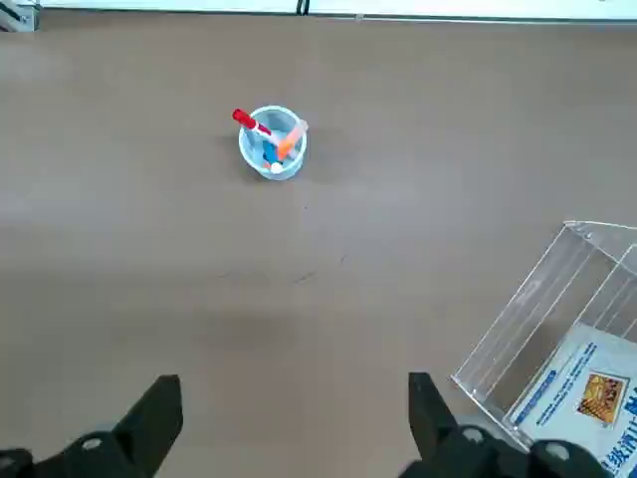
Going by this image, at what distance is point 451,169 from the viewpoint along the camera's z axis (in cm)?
61.3

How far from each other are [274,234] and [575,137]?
50.7 centimetres

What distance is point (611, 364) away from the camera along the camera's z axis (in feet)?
1.530

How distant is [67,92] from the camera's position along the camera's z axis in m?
0.607

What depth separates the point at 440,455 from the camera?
0.294 feet

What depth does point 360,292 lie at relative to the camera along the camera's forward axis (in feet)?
2.024

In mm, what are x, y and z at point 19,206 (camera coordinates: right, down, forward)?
(-479, -54, 610)

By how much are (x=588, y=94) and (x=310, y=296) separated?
551 millimetres

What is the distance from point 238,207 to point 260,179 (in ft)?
0.185

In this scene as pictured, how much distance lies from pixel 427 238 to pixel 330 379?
0.902ft

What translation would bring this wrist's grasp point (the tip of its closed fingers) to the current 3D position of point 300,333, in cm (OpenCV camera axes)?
(-2.3, 9.3, 46.2)

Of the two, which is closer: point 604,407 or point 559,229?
point 604,407

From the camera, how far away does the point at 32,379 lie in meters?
0.616

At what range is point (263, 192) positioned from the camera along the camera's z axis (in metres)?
0.613

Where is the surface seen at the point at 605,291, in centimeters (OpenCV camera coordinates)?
(46.2, 8.2, 61.7)

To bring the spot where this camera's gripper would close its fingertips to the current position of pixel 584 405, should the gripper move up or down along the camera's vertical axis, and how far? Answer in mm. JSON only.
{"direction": "down", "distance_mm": 146}

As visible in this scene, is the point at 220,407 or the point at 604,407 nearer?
the point at 604,407

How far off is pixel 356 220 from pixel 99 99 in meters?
0.453

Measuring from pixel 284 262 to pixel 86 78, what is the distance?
0.430 m

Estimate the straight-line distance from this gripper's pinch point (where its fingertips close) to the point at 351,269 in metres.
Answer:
0.464

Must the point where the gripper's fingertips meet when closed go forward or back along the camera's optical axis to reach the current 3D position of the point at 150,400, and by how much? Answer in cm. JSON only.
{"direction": "back", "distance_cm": 3.5}

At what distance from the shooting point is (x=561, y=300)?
61.8 cm

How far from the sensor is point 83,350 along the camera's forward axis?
2.021 feet

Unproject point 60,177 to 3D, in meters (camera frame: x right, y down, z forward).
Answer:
(-0.414, -0.100, 0.610)

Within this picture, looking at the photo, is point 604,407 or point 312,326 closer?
point 604,407
